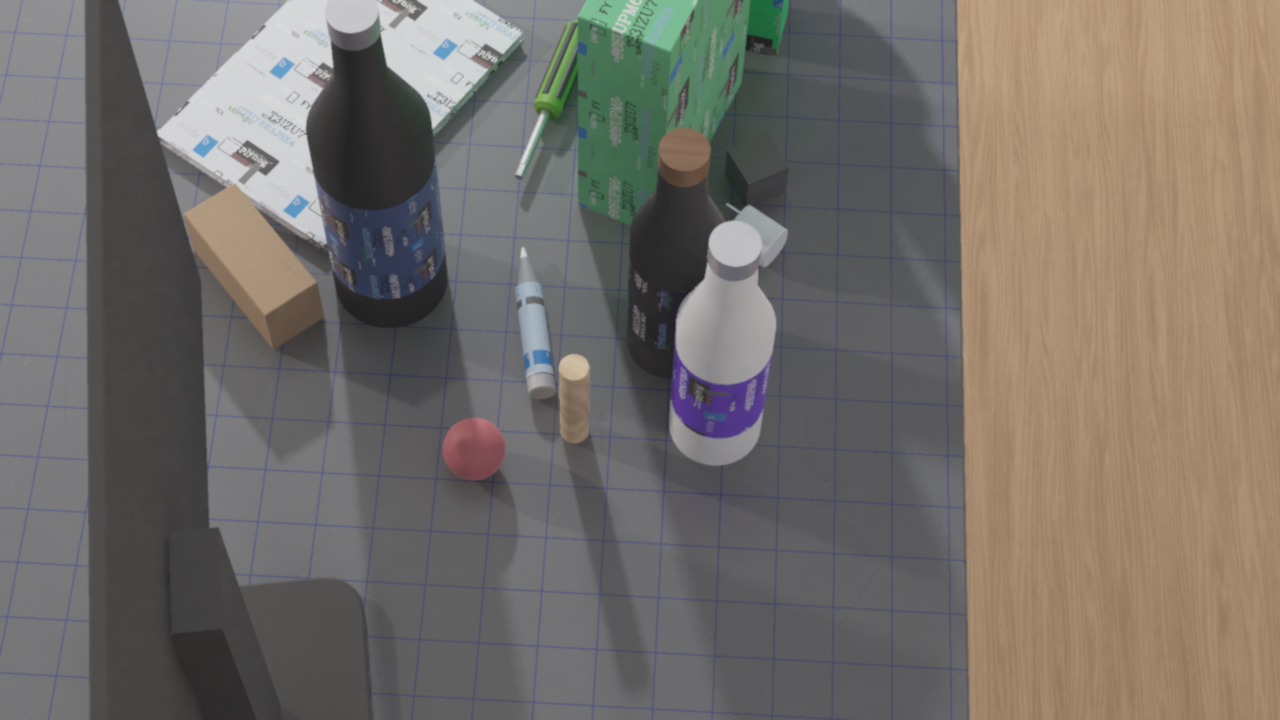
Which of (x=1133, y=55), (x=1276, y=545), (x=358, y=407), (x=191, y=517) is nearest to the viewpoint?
(x=191, y=517)

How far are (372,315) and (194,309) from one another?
0.173 metres

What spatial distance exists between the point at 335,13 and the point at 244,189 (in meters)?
0.313

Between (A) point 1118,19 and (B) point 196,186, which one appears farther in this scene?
(A) point 1118,19

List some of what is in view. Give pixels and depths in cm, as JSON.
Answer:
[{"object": "bottle", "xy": [723, 352], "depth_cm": 136.6}]

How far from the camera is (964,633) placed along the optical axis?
1.445m

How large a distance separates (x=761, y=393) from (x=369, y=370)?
27.0cm

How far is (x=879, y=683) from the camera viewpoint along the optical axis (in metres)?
1.428

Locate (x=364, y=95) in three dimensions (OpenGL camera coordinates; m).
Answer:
(-0.160, 0.153, -1.335)

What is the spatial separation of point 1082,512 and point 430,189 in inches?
41.69

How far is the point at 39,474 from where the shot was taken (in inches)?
58.34

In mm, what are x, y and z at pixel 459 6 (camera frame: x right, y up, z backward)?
(-129, 253, -1650)

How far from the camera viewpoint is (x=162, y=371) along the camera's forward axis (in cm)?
120.7

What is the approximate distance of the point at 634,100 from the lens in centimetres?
144.4

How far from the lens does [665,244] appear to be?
4.555ft

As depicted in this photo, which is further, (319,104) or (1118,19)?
(1118,19)

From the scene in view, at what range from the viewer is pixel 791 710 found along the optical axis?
1419 millimetres

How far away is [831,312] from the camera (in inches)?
61.04
